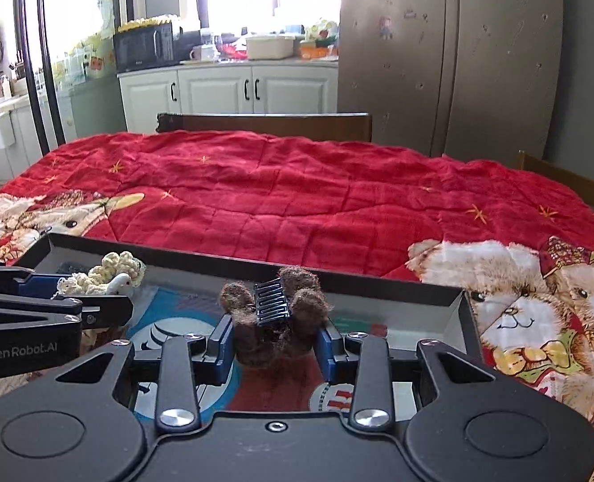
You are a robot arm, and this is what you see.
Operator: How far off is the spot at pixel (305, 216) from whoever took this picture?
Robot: Approximately 12.4in.
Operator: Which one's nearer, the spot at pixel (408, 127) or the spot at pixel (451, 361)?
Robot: The spot at pixel (451, 361).
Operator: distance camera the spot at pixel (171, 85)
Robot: Approximately 64.4in.
